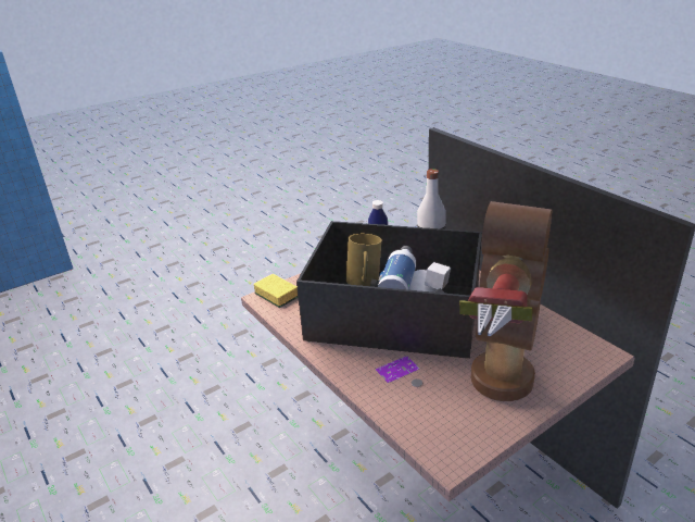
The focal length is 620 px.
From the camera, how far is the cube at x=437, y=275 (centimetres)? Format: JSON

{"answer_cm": 142}

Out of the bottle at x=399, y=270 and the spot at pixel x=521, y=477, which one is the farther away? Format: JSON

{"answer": "spot at pixel x=521, y=477"}

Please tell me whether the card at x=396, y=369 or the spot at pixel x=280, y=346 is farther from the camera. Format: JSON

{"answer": "spot at pixel x=280, y=346"}

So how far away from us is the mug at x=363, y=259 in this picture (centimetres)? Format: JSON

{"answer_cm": 153}

